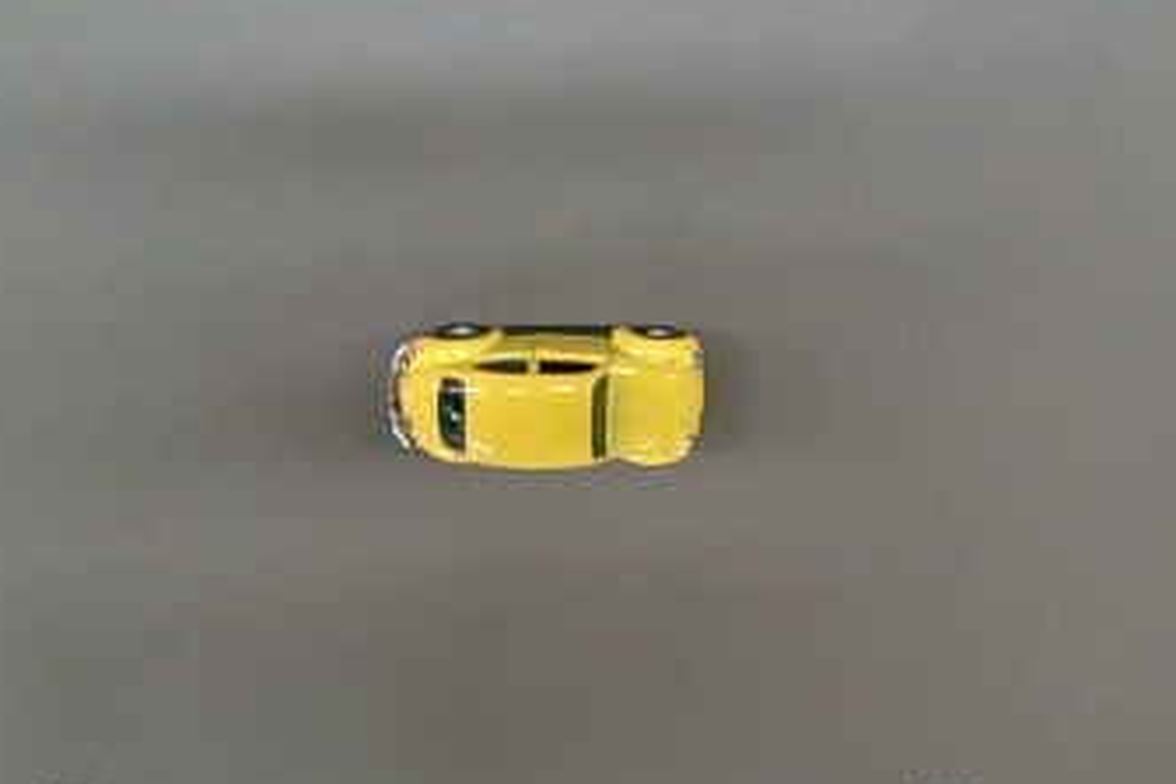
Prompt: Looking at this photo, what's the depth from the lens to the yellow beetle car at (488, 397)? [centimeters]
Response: Approximately 44.9 centimeters.

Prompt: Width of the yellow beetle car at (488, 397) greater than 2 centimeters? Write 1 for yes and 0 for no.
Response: 1

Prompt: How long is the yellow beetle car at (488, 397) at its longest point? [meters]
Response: I make the yellow beetle car at (488, 397) about 0.106 meters.

